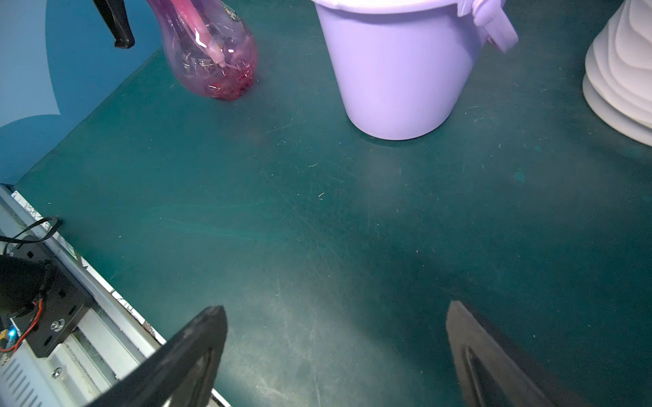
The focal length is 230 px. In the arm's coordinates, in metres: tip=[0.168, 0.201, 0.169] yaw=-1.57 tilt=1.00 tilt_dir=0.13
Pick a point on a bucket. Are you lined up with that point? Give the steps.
Bucket: at (404, 48)
Spot straight below the gripper: (364, 330)
Offset right in the picture: about 0.057 m
Offset up in the picture: about 0.191 m
Picture right, in the arm's axes = (cos(yaw), sin(yaw)) = (cos(-1.57), sin(-1.57)) = (0.001, -1.000)
Picture up, in the arm's axes = (-sin(yaw), cos(yaw)) = (1.000, 0.001)
Move = offset right * picture right + offset up * picture up = 0.057 * (0.001, -1.000) + 0.191 * (1.000, 0.001) = (0.191, -0.057) m
New position = tip + move = (0.168, 0.201) + (0.191, -0.057) = (0.359, 0.144) m
Length of the move = sqrt(0.191^2 + (-0.057)^2) = 0.199 m
Lined up (within 0.02 m)? 0.199 >= 0.02, so no
